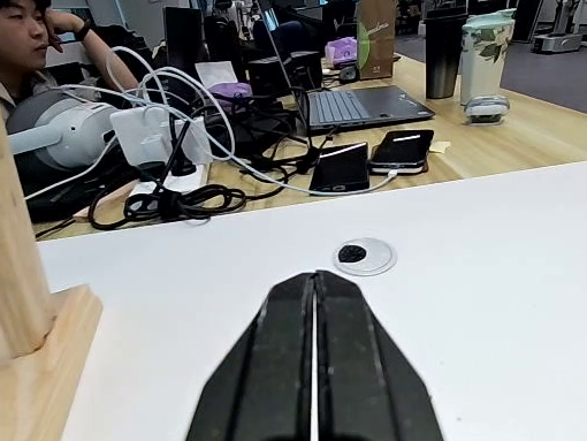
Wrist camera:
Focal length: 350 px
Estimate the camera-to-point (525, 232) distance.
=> 308 mm.
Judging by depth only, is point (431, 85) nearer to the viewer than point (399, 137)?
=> No.
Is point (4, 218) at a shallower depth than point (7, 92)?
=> Yes.
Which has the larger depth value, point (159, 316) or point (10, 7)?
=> Point (10, 7).
